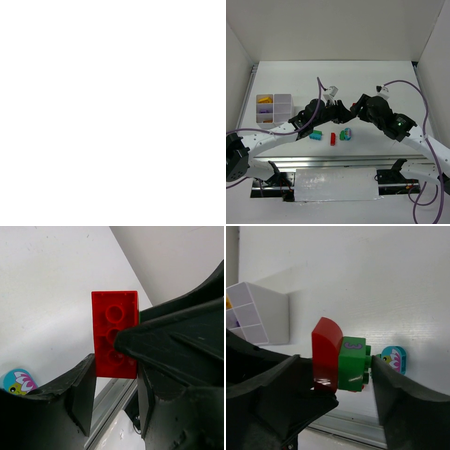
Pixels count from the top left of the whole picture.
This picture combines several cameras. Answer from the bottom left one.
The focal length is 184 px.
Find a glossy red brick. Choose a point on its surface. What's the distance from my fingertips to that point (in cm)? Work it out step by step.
Where the fingertips would meet: at (116, 360), depth ≈ 14.9 cm
Glossy red brick: at (110, 315), depth ≈ 12.8 cm
Ahead = object depth − fingertip depth = 12.8 − 14.9 = -2.1 cm
Right of the fingertips ≈ -0.4 cm
Down from the fingertips ≈ -3.4 cm
Distance = √(ahead² + right² + down²) = √((-2.1)² + (-0.4)² + (-3.4)²) = 4.0 cm
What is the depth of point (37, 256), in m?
0.372
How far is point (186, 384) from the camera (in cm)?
10.6
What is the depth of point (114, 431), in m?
0.396
